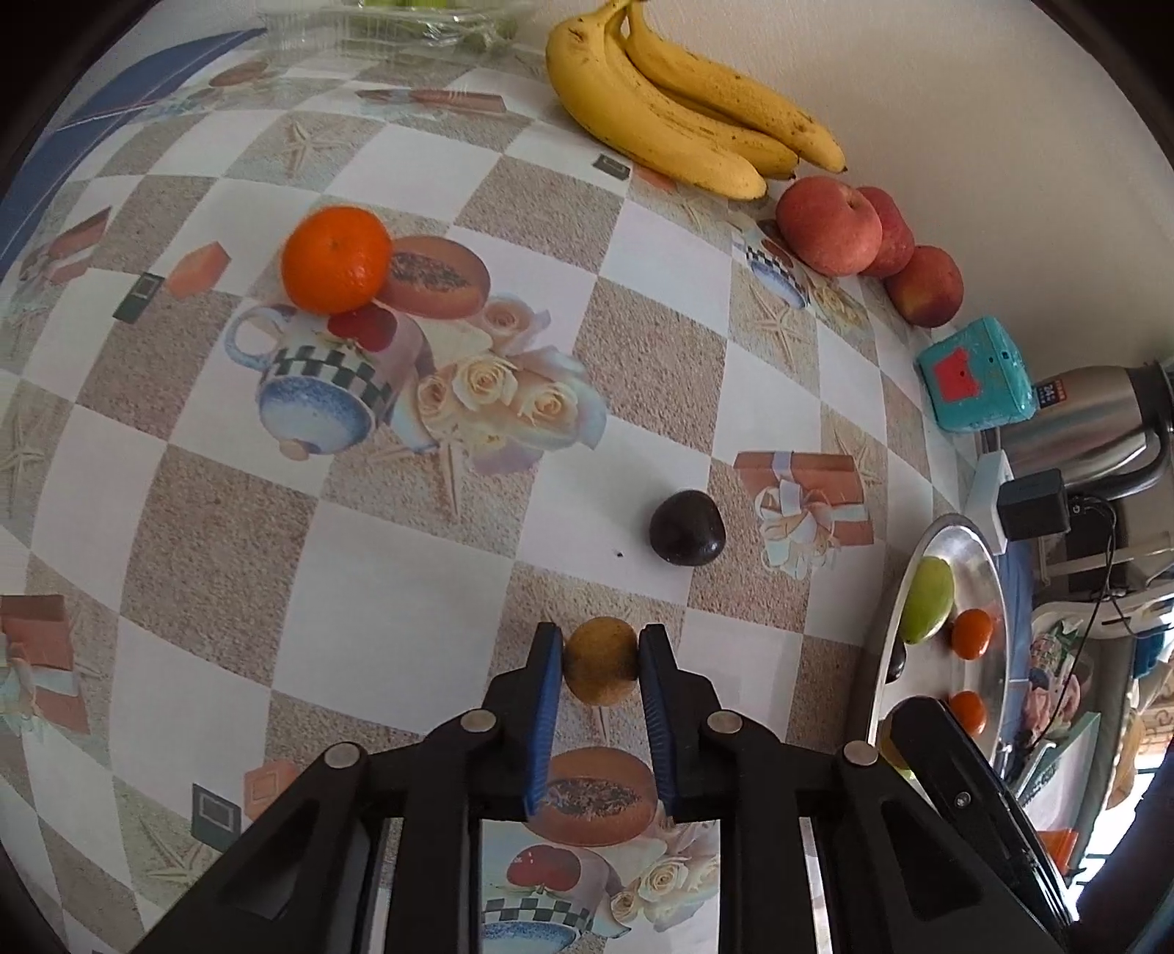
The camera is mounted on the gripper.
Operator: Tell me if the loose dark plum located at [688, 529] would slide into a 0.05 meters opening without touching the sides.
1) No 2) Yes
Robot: 2
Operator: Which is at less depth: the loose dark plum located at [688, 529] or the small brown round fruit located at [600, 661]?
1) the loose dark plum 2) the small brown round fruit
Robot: 2
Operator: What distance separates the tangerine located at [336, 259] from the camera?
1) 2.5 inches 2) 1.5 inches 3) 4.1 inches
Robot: 3
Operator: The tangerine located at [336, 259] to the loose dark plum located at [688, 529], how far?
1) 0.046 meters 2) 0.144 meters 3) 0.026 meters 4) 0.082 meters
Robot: 2
